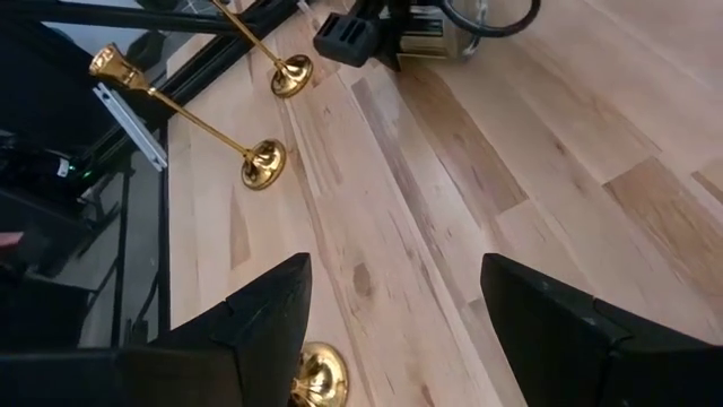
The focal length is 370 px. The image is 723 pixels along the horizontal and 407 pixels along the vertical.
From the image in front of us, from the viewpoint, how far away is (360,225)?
1.130ft

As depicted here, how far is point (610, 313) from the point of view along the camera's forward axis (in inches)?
2.68

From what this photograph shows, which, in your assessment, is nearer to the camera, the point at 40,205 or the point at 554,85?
the point at 554,85

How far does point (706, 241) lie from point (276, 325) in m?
0.263

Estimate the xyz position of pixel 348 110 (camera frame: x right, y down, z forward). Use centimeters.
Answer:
(-2.3, -10.5, 41.4)

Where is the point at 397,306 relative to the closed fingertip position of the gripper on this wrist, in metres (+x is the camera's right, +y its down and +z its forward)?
(0.013, 0.066, 0.188)

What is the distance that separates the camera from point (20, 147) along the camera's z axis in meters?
0.608

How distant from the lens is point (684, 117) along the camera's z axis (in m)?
0.246

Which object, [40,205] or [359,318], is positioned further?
[40,205]

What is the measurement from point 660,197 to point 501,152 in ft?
0.366

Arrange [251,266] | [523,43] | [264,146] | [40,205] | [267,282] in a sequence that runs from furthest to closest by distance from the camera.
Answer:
[40,205], [264,146], [251,266], [523,43], [267,282]

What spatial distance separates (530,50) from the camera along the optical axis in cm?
32.6

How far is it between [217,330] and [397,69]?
1.227ft

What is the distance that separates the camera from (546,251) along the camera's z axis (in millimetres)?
257

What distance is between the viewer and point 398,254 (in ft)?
1.031

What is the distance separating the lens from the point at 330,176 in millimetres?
389

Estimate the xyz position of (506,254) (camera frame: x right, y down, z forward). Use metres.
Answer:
(0.102, 0.038, 0.270)

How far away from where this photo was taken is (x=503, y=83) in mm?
327

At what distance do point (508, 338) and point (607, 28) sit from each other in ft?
1.040

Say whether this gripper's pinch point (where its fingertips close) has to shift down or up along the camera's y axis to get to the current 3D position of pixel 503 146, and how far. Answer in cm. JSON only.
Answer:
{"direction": "up", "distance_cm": 6.6}

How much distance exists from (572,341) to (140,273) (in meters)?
2.333

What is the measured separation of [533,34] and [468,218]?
18.4 cm

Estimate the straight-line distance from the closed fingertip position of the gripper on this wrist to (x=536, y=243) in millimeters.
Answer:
189

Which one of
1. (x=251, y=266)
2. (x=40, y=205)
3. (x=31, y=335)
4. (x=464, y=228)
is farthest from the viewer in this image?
(x=40, y=205)

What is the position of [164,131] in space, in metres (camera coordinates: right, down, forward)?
(-0.351, -0.122, 0.623)

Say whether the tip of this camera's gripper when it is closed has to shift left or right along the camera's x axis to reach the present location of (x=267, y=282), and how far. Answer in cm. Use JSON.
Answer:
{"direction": "left", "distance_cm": 3.4}

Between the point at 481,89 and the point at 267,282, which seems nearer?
the point at 267,282
